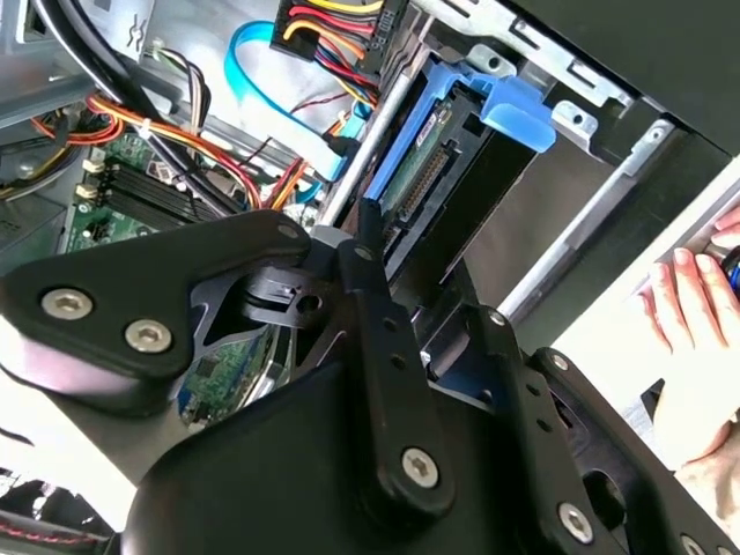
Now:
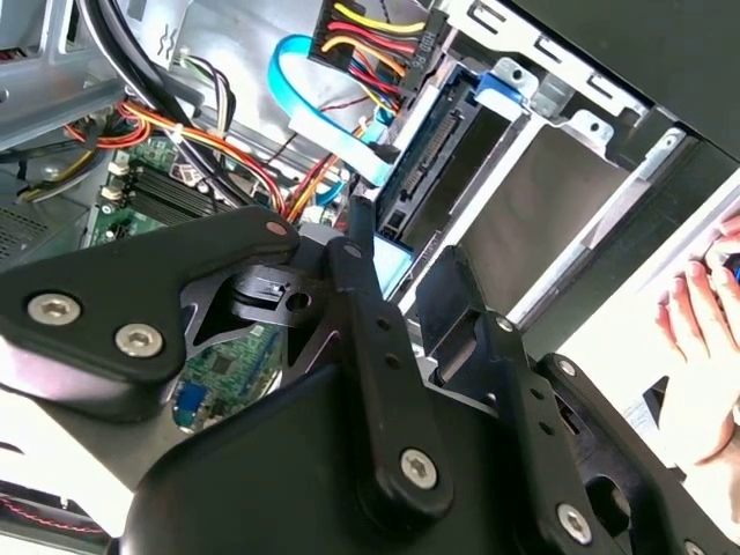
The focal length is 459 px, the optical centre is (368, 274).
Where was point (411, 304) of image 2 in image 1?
hidden
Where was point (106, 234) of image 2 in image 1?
[83, 233]
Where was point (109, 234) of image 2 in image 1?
[86, 233]
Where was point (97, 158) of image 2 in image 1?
[72, 156]
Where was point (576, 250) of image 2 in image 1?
[560, 250]
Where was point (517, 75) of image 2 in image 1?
[493, 63]
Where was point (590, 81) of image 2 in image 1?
[570, 69]
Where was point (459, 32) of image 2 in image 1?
[433, 19]
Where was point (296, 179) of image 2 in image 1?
[278, 177]
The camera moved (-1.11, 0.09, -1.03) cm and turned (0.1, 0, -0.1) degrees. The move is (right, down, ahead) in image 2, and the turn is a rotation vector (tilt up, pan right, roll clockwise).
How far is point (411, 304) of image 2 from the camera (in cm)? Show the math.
Match in image 1: hidden, so can't triangulate
Depth ~ 21.4 cm
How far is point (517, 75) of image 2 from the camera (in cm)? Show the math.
Match in image 1: (493, 63)
Lens distortion: small
With the camera's turn undone = (493, 63) rotated by (-0.1, 0, 0.1) degrees = (493, 64)
Disparity in x = 493 - 517 = -24 px
Pixels from centre = 493 - 368 = 125 px
Depth = (focal length * move right - pixels from centre * move ahead) / disparity = (459 * (-1.11) - 125 * (-1.03)) / (-24) = (-509.49 - (-128.75)) / (-24) = -380.74 / (-24) = 15.9 cm
